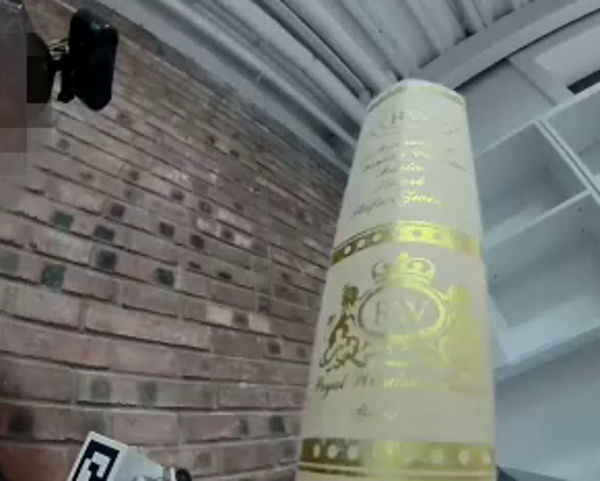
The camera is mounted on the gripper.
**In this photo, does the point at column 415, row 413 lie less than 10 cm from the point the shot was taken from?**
yep

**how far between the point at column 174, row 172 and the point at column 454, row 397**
roughly 90 cm

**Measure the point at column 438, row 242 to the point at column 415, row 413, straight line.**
roughly 5 cm

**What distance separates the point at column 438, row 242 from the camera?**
roughly 9 cm

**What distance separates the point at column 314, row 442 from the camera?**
roughly 7 cm

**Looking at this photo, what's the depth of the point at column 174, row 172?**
roughly 85 cm

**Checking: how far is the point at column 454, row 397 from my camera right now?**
roughly 6 cm

